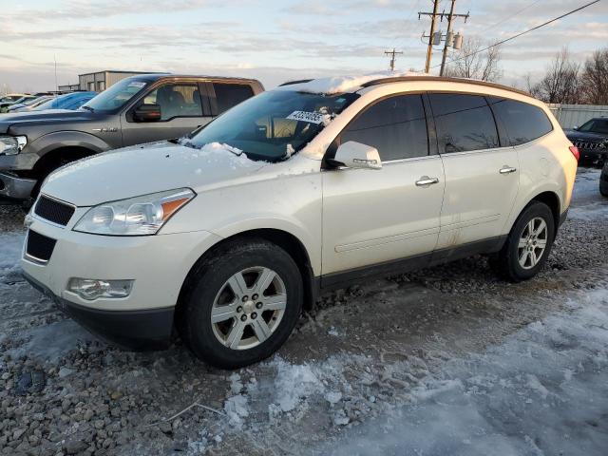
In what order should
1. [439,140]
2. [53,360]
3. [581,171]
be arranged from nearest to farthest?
[53,360] → [439,140] → [581,171]

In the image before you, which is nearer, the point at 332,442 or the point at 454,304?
the point at 332,442

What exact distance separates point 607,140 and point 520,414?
14.5 metres

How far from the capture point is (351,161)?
3.13 meters

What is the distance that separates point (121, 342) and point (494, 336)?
2567 mm

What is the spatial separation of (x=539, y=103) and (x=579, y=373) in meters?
2.69

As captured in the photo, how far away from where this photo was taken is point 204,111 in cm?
718

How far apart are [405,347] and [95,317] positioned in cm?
200

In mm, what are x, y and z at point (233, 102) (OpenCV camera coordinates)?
(-1042, -1853, 7426)

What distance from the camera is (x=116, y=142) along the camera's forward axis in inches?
257

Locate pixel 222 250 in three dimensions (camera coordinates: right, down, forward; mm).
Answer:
(-463, 127, 2873)

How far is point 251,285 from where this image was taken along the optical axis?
303cm

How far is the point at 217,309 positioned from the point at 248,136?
1.41 metres

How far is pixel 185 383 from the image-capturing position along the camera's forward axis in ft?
9.71

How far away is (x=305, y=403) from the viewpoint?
2816mm

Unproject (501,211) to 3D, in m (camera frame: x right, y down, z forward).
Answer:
(1.68, -0.14, 4.29)

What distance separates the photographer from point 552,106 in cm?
2927

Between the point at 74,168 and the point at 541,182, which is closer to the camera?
the point at 74,168

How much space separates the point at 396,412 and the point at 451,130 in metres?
2.24

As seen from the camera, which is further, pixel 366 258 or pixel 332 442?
pixel 366 258

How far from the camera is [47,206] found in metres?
2.99

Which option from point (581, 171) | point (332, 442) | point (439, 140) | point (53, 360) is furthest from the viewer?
point (581, 171)

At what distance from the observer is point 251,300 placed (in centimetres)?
302
